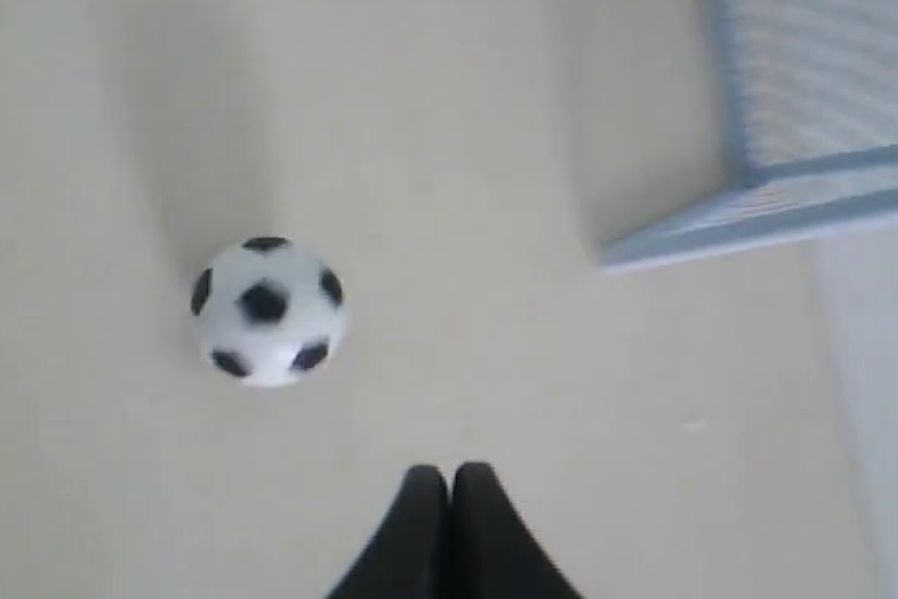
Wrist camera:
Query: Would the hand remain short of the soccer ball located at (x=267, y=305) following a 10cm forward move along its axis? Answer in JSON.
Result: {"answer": false}
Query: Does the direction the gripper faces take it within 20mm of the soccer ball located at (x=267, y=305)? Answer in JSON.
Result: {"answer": false}
